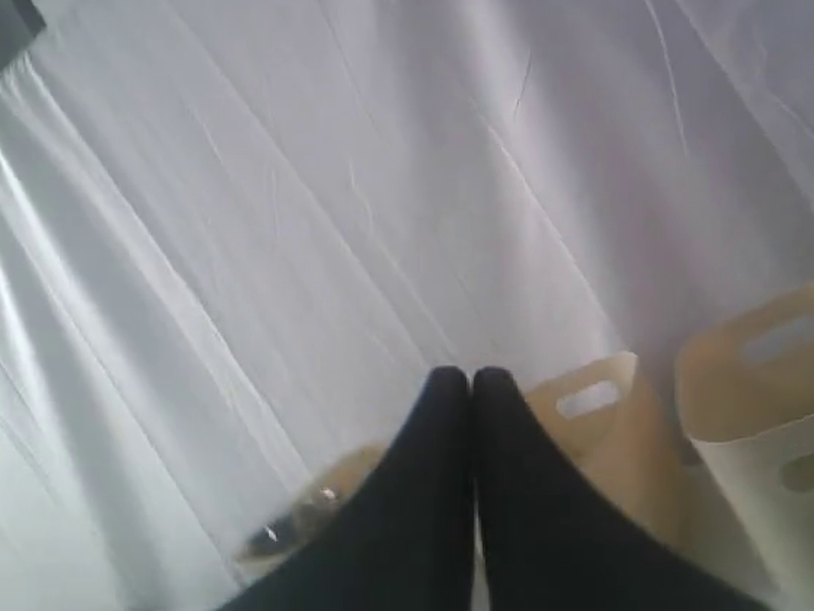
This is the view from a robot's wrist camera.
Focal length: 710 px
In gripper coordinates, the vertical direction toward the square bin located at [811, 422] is down.
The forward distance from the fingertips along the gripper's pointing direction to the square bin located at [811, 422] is 30.3 cm.
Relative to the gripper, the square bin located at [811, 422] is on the right.
